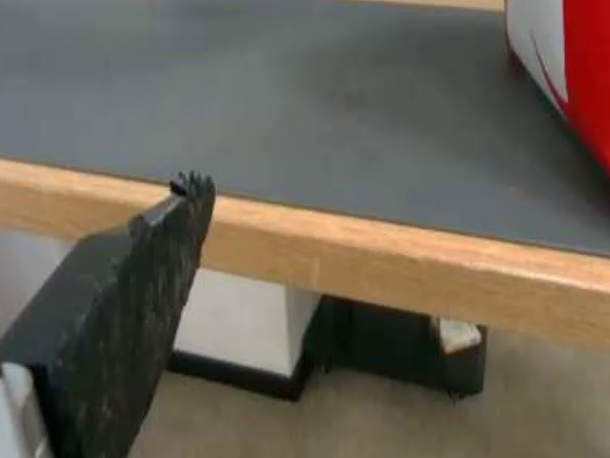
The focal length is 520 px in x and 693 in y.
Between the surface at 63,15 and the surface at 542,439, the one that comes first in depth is the surface at 63,15.
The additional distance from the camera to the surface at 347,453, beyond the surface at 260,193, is 37 inches.
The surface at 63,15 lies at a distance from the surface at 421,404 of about 40 inches.
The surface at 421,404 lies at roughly 50 inches from the camera.
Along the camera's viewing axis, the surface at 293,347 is 51 inches out.
